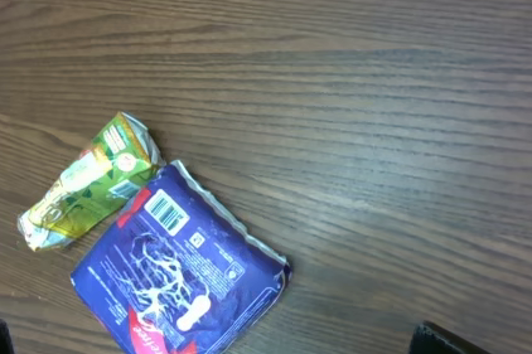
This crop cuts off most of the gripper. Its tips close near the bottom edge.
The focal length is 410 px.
| the barcode near (170, 216) side-to-side offset from the jaws (inches) | 1.1 left |
| measured fingertip distance to the purple packet (inches) | 7.6 |
| remaining stroke from the gripper tips to the barcode near (170, 216) (inches) | 7.4 |
